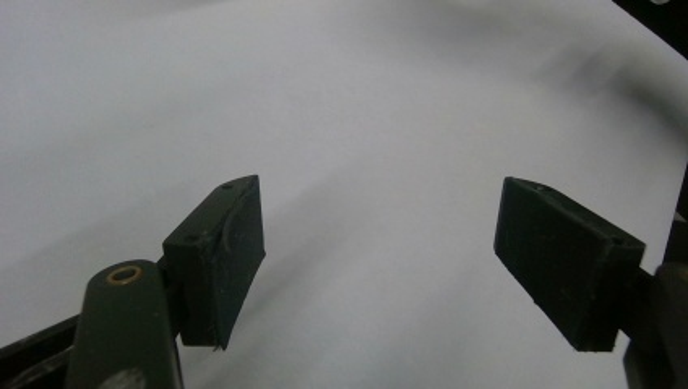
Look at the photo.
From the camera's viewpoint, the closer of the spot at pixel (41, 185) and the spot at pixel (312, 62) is the spot at pixel (41, 185).
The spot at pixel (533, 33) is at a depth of 0.338m.
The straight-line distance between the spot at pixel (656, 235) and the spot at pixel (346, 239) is 0.235m.
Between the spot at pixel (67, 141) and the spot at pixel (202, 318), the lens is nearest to the spot at pixel (202, 318).
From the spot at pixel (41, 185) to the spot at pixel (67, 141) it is 0.022m.
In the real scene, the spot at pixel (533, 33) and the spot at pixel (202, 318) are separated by 0.386m, point to point.
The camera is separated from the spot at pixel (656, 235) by 0.247m.
